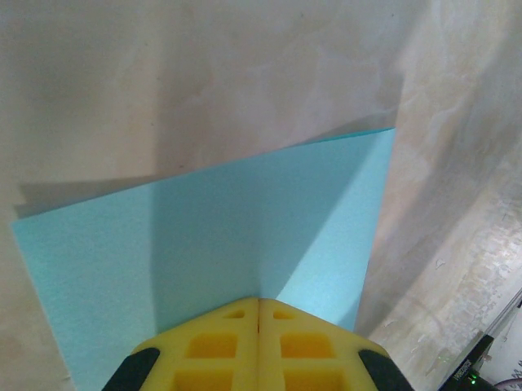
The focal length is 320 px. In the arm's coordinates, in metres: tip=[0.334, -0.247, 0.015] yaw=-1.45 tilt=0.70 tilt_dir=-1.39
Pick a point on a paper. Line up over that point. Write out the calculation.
Paper: pixel (126, 264)
Going straight down, the gripper lands at: (255, 312)
Offset right in the picture ≈ -0.033 m
Offset up in the picture ≈ 0.032 m
Picture right, in the arm's axes = (cos(yaw), sin(yaw)) = (cos(-1.45), sin(-1.45)) = (0.121, -0.993)
Picture up, in the arm's axes = (-sin(yaw), cos(yaw)) = (0.993, 0.121)
Move = offset right × picture right + offset up × picture up = -0.033 × (0.121, -0.993) + 0.032 × (0.993, 0.121) = (0.028, 0.037) m
Goal = tip + move = (0.334, -0.247) + (0.028, 0.037) = (0.362, -0.210) m
Length of the move = √(0.028² + 0.037²) = 0.046 m
Lined up to begin with (within 0.02 m)? 0.046 ≥ 0.02, so no
